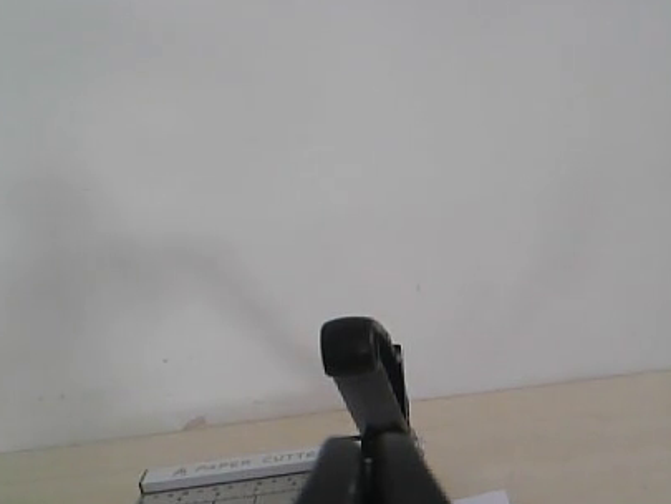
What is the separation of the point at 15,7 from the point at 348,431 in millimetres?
406

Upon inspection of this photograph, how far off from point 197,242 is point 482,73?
25.8 cm

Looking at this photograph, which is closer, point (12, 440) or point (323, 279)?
point (323, 279)

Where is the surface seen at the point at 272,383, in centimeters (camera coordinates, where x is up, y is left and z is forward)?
(-11.2, 5.3, 69.4)

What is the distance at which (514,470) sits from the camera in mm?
558

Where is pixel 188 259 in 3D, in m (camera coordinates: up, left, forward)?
(-0.006, 0.119, 0.666)

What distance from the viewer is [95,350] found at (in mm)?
699

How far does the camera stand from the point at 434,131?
24.13 inches

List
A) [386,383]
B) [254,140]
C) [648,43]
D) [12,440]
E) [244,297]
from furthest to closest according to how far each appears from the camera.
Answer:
1. [12,440]
2. [244,297]
3. [254,140]
4. [648,43]
5. [386,383]

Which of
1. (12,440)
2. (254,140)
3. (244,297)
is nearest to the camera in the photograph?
(254,140)

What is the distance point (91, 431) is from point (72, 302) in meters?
0.122

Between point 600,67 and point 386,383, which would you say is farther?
point 600,67

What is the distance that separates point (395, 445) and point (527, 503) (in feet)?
1.465

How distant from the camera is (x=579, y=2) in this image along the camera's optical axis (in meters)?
0.575

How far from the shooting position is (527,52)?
0.589 metres

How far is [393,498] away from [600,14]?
0.550m

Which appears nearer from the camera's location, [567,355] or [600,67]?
[600,67]

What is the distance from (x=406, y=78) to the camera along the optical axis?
23.73 inches

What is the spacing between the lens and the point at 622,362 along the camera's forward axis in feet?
2.157

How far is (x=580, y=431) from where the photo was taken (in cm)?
58.8

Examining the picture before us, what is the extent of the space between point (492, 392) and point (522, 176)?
18.3 centimetres

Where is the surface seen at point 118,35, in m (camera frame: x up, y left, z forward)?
(0.158, 0.159, 0.615)

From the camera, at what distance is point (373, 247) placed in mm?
647
